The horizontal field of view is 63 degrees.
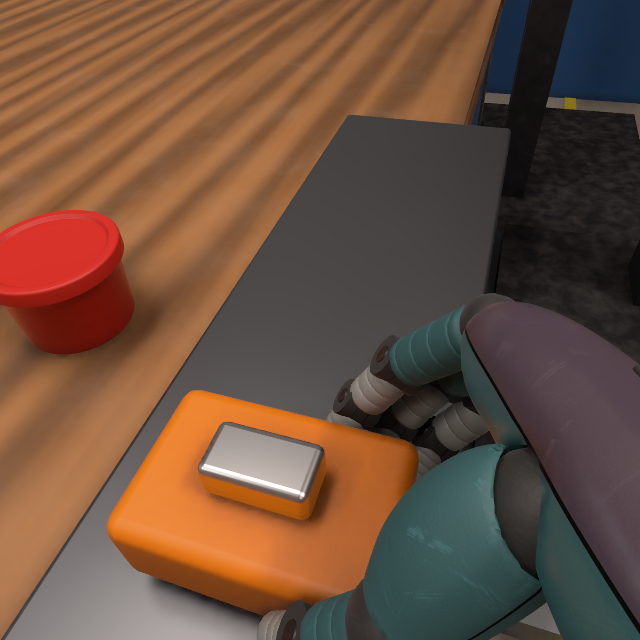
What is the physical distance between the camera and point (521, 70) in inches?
59.07

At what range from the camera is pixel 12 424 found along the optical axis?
254mm

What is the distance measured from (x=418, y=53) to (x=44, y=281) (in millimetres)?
505

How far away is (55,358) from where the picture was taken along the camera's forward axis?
28.4 cm

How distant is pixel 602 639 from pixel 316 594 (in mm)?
91

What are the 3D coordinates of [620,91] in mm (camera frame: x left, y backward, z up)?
(-1377, -2406, 1047)

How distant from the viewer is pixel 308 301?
29.2 cm

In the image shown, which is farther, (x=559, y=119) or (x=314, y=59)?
(x=559, y=119)

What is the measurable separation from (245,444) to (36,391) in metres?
0.163

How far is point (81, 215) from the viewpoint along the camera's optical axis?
0.959ft

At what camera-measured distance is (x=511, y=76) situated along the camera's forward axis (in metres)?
2.506

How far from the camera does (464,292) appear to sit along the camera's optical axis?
0.291 m

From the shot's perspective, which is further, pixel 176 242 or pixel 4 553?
pixel 176 242

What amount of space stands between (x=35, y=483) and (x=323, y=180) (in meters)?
0.265

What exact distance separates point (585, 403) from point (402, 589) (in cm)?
4.8

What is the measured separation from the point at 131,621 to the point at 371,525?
94 millimetres

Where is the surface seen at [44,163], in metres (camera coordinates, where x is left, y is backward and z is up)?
(0.235, -0.447, 0.133)

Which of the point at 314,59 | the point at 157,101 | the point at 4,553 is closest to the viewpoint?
the point at 4,553

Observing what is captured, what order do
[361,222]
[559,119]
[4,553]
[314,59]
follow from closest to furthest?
1. [4,553]
2. [361,222]
3. [314,59]
4. [559,119]

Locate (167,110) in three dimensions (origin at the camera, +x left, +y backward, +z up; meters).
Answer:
(0.149, -0.514, 0.205)

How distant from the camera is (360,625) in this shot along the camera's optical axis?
111 millimetres

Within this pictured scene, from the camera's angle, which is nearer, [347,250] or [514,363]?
[514,363]

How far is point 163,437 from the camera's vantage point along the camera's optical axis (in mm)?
183
